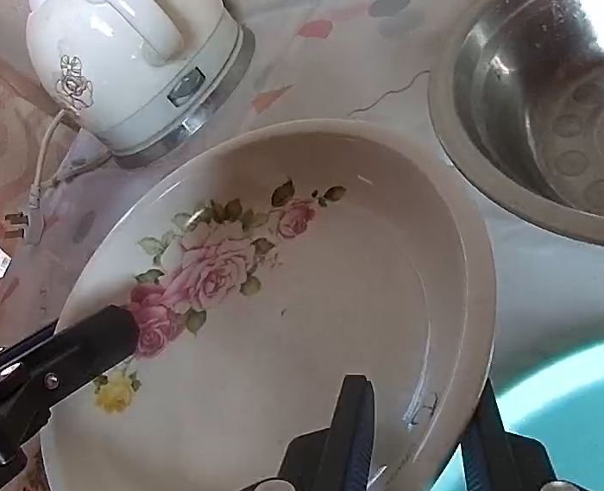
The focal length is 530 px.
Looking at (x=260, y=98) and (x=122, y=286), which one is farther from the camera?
(x=260, y=98)

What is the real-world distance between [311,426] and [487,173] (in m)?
0.098

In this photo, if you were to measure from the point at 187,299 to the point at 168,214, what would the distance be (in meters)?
0.033

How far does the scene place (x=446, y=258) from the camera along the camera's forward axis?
0.129 meters

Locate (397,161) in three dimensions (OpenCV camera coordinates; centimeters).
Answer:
(2.6, -2.4, 14.6)

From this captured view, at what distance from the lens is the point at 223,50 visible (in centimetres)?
38.2

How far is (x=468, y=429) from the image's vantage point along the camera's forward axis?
0.098 m

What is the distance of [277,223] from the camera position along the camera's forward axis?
7.12 inches

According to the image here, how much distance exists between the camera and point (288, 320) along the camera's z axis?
162mm

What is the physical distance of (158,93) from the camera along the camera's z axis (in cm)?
36.1

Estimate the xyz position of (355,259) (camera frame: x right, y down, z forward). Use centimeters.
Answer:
(1.6, 0.4, 15.6)

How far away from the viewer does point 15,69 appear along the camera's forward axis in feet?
2.357

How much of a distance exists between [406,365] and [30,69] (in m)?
0.783

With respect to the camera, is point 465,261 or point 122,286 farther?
point 122,286

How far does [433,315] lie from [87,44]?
30.7 centimetres

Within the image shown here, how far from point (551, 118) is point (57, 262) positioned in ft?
1.248

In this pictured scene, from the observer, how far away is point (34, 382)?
142 millimetres

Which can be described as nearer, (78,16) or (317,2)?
(78,16)

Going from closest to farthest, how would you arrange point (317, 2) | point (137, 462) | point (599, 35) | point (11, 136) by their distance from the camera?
1. point (137, 462)
2. point (599, 35)
3. point (317, 2)
4. point (11, 136)

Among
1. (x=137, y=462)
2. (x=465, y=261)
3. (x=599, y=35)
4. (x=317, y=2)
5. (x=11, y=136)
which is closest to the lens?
(x=465, y=261)

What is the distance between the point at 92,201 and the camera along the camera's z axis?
16.77 inches

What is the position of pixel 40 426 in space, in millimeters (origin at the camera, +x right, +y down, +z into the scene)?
(-81, 52, 140)

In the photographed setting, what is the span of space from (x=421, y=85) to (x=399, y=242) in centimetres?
16.5
